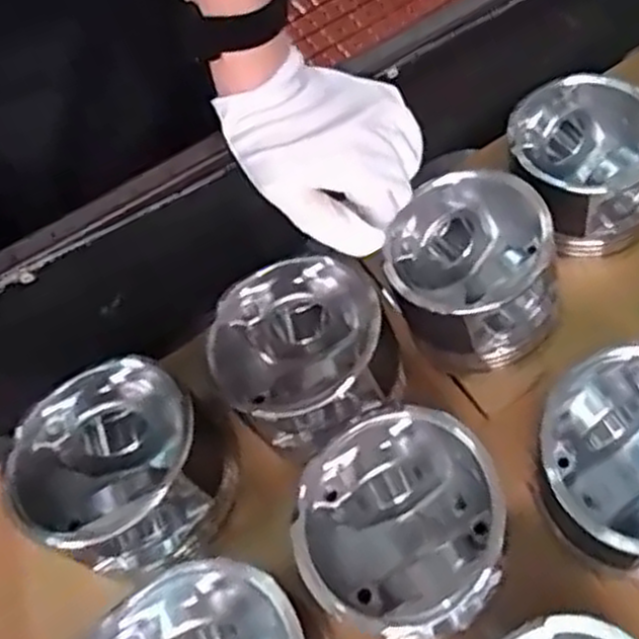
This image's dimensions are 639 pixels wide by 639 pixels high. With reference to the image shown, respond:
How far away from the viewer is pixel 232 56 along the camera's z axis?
1.471 feet

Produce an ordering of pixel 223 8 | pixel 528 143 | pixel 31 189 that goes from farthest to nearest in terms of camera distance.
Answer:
pixel 31 189
pixel 528 143
pixel 223 8

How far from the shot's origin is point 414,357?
1.892 feet

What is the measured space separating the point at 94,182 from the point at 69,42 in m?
0.106

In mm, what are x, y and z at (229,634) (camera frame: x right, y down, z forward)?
(-44, 164, 474)

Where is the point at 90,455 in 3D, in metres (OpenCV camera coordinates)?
(-0.140, 0.081, 0.558)

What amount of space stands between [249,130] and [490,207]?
17.6 cm

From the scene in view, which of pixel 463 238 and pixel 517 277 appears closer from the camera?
pixel 517 277

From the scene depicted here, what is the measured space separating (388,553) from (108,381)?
203 mm

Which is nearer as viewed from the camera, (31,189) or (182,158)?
(182,158)

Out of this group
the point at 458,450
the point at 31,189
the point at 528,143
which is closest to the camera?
the point at 458,450

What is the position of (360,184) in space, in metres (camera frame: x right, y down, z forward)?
(0.025, -0.083, 0.479)

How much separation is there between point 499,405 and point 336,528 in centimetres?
14.3

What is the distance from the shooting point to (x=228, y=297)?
1.776 feet

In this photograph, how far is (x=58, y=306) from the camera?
65.1cm

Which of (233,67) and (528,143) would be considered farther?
(528,143)

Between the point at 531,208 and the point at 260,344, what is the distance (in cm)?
20.3

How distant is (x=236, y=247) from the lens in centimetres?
65.9

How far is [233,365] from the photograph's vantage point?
54.8 cm

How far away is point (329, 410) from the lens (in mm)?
516

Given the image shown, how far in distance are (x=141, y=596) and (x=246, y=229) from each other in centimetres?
29.2

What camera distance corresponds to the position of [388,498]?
480mm

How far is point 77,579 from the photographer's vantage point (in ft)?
1.868
